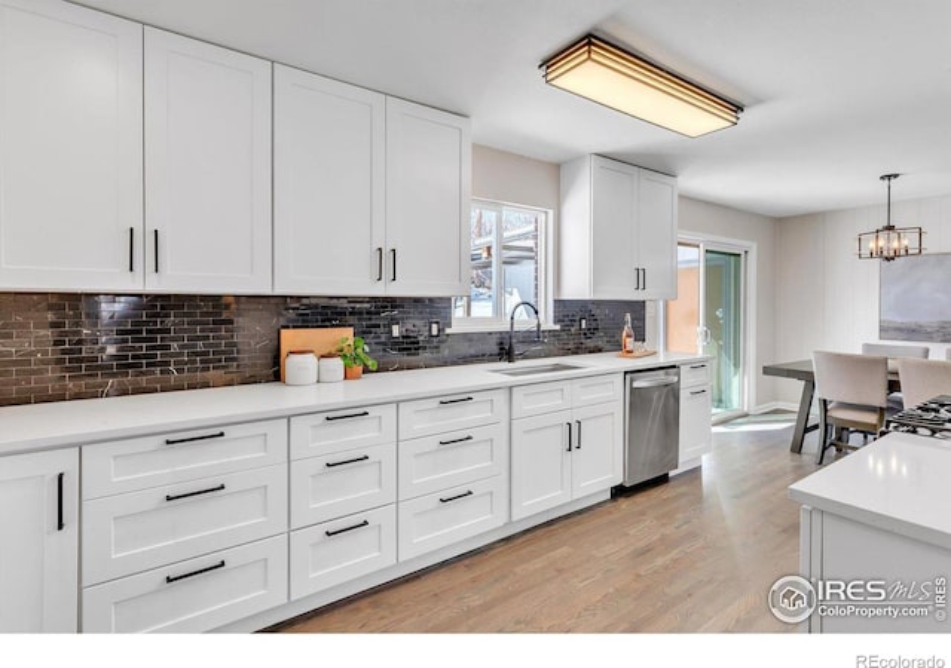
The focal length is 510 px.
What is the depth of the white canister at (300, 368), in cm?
243.2
